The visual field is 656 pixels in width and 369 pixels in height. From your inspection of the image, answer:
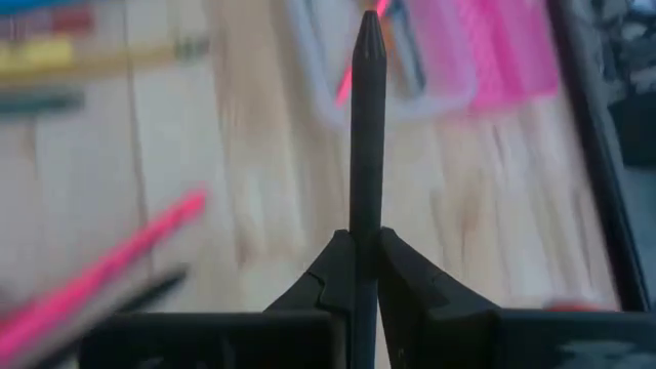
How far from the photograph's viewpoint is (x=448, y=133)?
0.287m

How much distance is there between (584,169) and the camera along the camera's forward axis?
0.377 metres

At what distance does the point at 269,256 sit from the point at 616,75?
3028 millimetres

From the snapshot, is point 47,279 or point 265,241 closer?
point 47,279

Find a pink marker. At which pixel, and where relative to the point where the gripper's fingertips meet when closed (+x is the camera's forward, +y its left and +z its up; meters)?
(97, 272), offset (0.046, 0.119, -0.021)

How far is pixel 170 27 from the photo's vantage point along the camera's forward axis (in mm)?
197

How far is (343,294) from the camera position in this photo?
2.56 inches

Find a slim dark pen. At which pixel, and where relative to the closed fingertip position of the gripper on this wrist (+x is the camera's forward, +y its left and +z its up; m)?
(365,122), offset (-0.018, 0.001, 0.036)

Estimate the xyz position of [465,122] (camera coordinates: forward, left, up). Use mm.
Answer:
(300, -124, 59)

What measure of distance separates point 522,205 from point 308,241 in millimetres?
224

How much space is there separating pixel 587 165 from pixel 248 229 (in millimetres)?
393

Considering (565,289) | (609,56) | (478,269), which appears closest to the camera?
(478,269)

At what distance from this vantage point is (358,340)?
95 mm

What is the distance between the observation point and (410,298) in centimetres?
6.5

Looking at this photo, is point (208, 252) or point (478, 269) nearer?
point (208, 252)

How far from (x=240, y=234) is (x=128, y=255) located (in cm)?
5.7

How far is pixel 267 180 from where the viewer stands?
0.682ft

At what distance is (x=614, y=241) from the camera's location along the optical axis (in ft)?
1.208

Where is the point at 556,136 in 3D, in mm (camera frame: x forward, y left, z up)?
(363, -249, 56)
